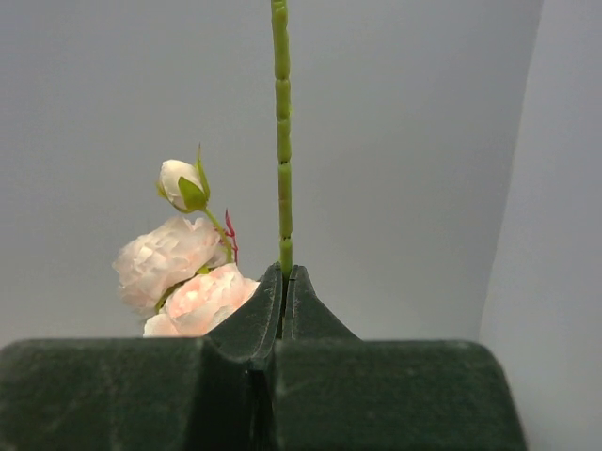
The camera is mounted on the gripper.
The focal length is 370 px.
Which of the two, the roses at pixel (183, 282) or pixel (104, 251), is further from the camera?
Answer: Pixel (104, 251)
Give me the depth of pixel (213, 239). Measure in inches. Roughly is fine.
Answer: About 9 in
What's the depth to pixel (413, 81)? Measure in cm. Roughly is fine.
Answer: About 49 cm
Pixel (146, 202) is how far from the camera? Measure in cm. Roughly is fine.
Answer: About 47 cm
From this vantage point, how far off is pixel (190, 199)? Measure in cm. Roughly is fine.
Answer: About 21 cm
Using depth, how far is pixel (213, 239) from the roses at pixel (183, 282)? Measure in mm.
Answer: About 31 mm
